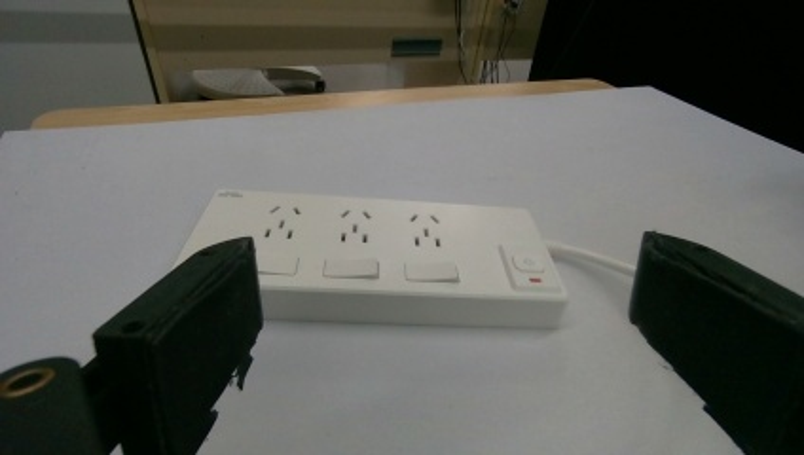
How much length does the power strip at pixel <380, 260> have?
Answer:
around 21.2 centimetres
